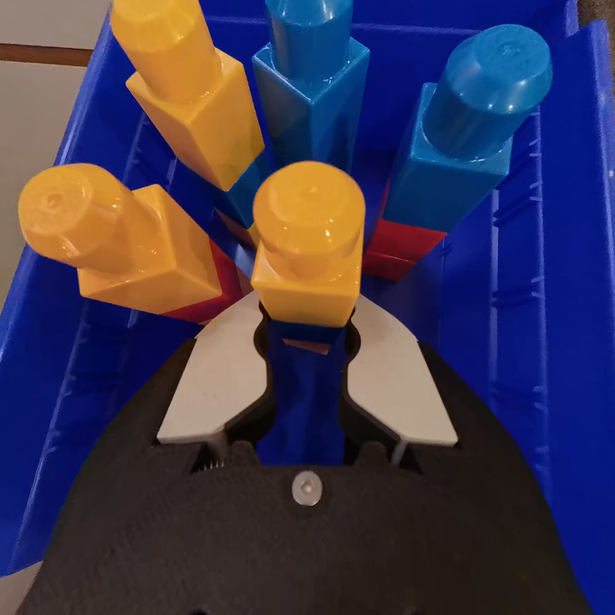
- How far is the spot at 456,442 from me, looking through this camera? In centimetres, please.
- The camera is 6.2 centimetres from the spot at 456,442.
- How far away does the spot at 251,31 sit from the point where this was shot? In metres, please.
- Somewhere near 0.150 metres.
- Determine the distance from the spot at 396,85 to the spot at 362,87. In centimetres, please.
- Roughly 9.2 centimetres in a straight line.
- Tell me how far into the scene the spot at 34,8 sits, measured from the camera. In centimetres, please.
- About 25.8 centimetres from the camera.
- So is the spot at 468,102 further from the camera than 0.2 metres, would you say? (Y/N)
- N
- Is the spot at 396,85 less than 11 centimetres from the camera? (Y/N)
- N
